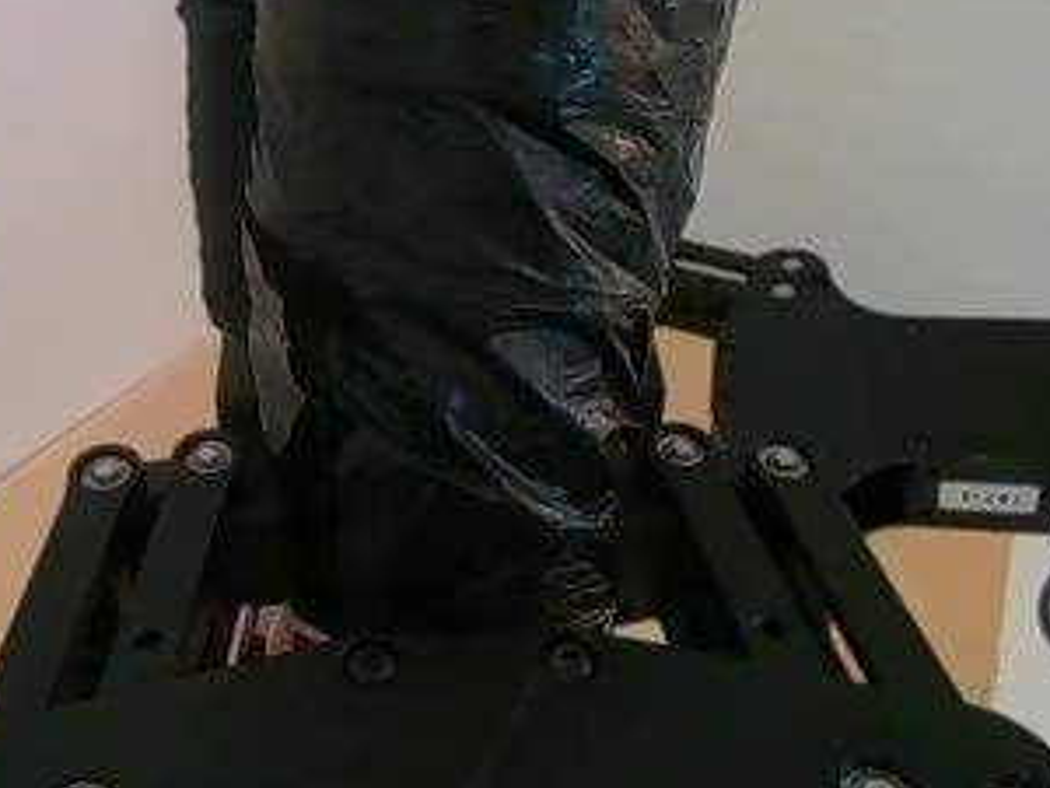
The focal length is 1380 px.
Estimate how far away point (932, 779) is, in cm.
10.9
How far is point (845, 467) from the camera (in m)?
0.286
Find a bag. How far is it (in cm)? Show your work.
Location: (488, 141)
Opposite edges: (253, 172), (697, 189)
Apparent span = √((697 - 253)² + (189 - 172)²) = 444 px
Real span ≈ 4.6 cm
Distance = focal length × real span / apparent span = 1380 × 4.6 / 444 = 14.3 cm
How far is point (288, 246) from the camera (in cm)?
14.2
